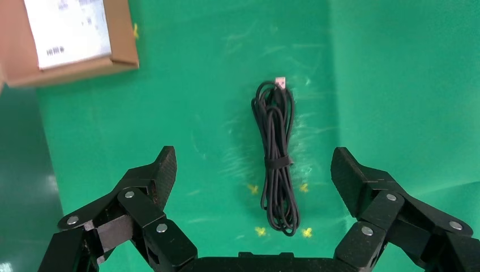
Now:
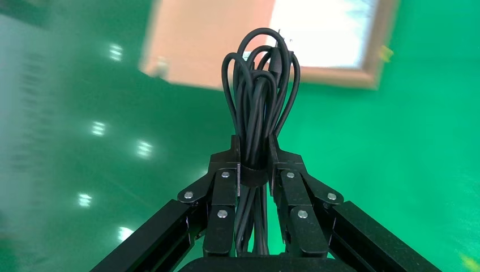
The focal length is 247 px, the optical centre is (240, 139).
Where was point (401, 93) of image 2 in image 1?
[179, 91]
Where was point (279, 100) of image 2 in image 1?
moved
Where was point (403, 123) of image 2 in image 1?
[191, 116]
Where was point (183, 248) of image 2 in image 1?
on the gripper
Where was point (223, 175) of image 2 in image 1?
on the gripper
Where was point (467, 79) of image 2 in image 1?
[217, 67]
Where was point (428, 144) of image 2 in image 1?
[213, 128]
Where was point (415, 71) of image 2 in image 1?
[181, 69]
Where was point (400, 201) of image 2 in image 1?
[212, 182]
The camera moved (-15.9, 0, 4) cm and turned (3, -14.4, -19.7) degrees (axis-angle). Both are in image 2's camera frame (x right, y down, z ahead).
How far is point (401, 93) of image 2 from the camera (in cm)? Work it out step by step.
Same point in image 1: (179, 91)
Lens distortion: small
Corrected for the turn = (179, 91) rotated by (-3, 14.4, 19.7) degrees = (258, 98)
Parallax in x = 258 − 401 = -143 px
Pixels from centre = 258 − 240 = 18 px
Depth = (focal length × move right − pixels from centre × move ahead) ÷ parallax = (247 × (-15.9) − 18 × 4) ÷ (-143) = (-3927.3 − 72) ÷ (-143) = -3999.3 ÷ (-143) = 28.0 cm
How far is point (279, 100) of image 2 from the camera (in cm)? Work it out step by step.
Same point in image 1: it moved, so can't triangulate
Depth by eye ≈ 15.7 cm
